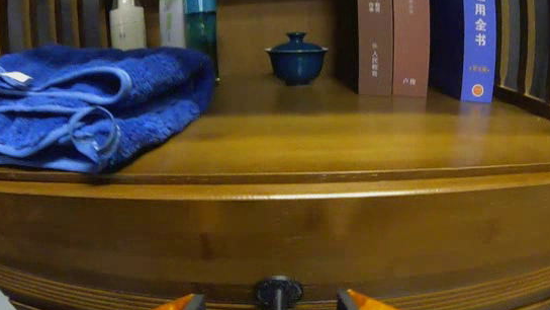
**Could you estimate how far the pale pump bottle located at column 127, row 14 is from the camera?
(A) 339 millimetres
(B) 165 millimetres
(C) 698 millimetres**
A

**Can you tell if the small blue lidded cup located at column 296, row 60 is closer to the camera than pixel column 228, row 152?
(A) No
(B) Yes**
A

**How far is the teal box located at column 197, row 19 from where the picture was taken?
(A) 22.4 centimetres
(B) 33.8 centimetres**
B

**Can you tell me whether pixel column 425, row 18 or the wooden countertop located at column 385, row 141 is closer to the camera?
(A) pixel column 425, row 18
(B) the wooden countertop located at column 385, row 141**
B

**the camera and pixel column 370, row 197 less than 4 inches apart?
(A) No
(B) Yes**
A

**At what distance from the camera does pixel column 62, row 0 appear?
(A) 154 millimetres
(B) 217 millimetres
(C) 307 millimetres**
C

